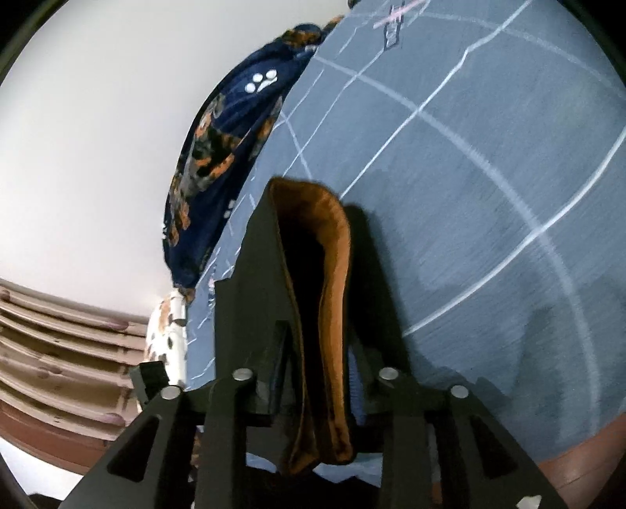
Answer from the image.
Estimate the camera's range to the spot at pixel (470, 213). 10.6 centimeters
the depth at the spot at pixel (407, 145)? 14.8 centimeters
Is the spot at pixel (425, 349) or the spot at pixel (188, 149) the nearer one? The spot at pixel (425, 349)
Estimate how far from the lens the spot at pixel (360, 249) is. 17.2 centimeters
Is the spot at pixel (466, 112) more in the foreground than the spot at pixel (201, 358)? Yes
How far off is the spot at pixel (470, 213) from the spot at pixel (360, 249)? 8.3 centimeters
